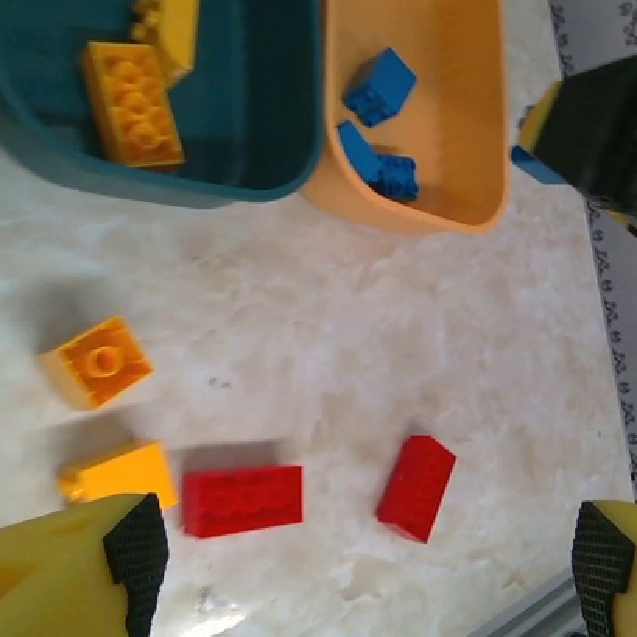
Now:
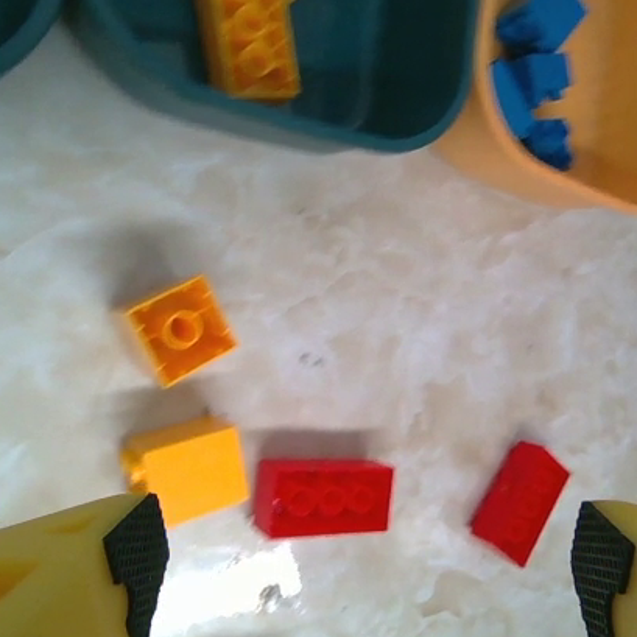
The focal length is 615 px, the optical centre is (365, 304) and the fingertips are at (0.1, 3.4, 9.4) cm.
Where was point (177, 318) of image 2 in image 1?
[99, 352]
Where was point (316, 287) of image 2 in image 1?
[216, 321]
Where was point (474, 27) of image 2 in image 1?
[321, 95]
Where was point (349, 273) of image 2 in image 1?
[243, 306]
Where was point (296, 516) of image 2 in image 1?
[221, 517]
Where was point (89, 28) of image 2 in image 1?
[4, 119]
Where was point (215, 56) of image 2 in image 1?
[109, 136]
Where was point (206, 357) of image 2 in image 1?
[128, 382]
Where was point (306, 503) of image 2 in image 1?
[228, 505]
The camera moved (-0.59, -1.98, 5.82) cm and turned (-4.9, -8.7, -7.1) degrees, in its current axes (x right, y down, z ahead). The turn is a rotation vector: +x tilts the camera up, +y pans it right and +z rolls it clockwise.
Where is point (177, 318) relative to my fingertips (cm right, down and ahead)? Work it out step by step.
Match in image 1: (99, 352)
Lens distortion: small
Without the rotation = (99, 352) rotated by (4.9, 8.7, 7.1) degrees = (203, 272)
Parallax in y = 272 − 318 = -46 px
Pixels from centre = 272 − 304 = -32 px
Depth = (focal length × move down − pixels from centre × move ahead) / parallax = (615 × (-1.98) − (-32) × 5.82) / (-46) = (-1217.7 − (-186.24)) / (-46) = -1031.46 / (-46) = 22.4 cm
Right of the camera = (x − centre x) × depth / focal length = (177 − 365) × 22.4 / 615 = -6.8 cm
Down from the camera = (y − centre y) × depth / focal length = (318 − 304) × 22.4 / 615 = 0.5 cm
Offset = (right, down, depth) − fingertips = (-6.8, 0.5, 22.4) − (0.1, 3.4, 9.4) = (-6.9, -2.9, 13.0) cm
Between the fingers? no
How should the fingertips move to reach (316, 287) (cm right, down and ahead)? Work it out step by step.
Match in image 1: (216, 321)
Lens distortion: small
Without the rotation = (216, 321) rotated by (4.9, 8.7, 7.1) degrees = (314, 256)
Parallax in y = 256 − 287 = -31 px
Pixels from centre = 256 − 304 = -48 px
Depth = (focal length × move down − pixels from centre × move ahead) / parallax = (615 × (-1.98) − (-48) × 5.82) / (-31) = (-1217.7 − (-279.36)) / (-31) = -938.34 / (-31) = 30.3 cm
Right of the camera = (x − centre x) × depth / focal length = (316 − 365) × 30.3 / 615 = -2.4 cm
Down from the camera = (y − centre y) × depth / focal length = (287 − 304) × 30.3 / 615 = -0.8 cm
Offset = (right, down, depth) − fingertips = (-2.4, -0.8, 30.3) − (0.1, 3.4, 9.4) = (-2.5, -4.2, 20.9) cm
Between the fingers? no
